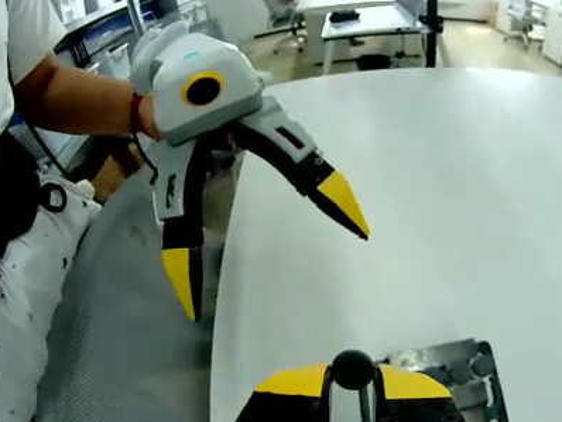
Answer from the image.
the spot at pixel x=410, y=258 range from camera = 319 millimeters
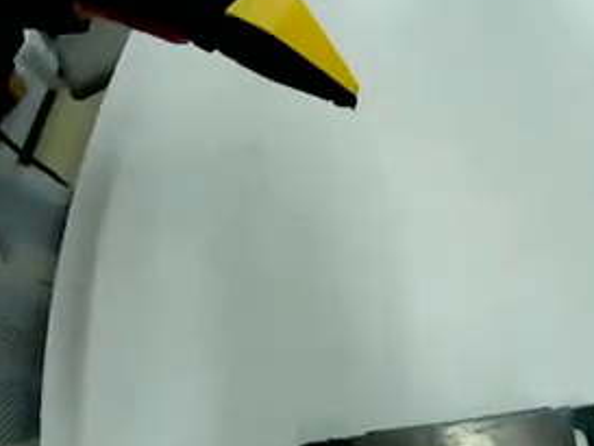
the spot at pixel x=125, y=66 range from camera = 378 millimeters
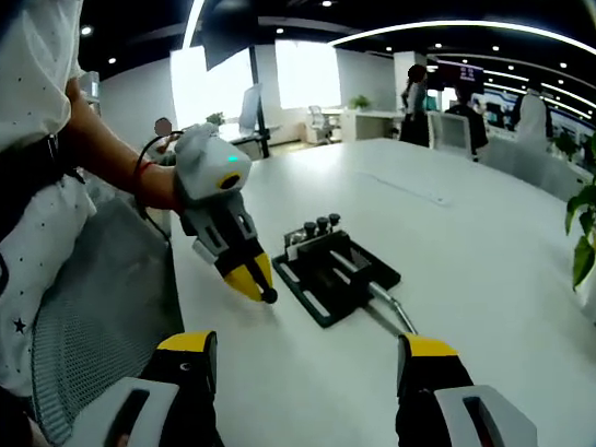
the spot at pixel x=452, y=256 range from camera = 330 millimeters
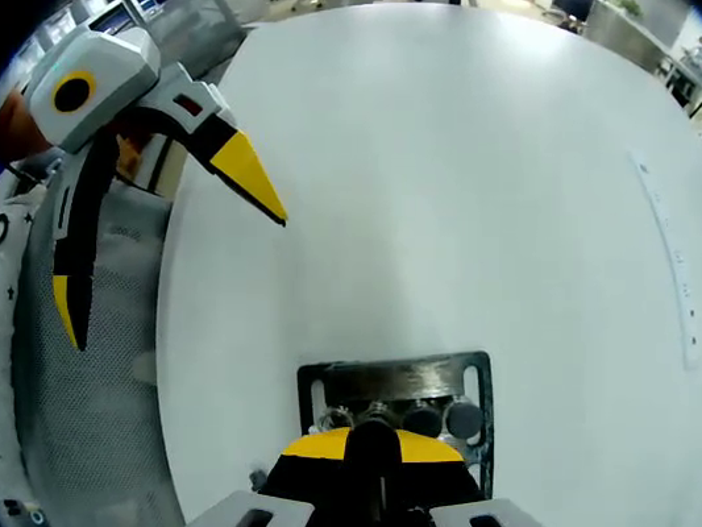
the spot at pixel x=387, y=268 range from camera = 208 millimeters
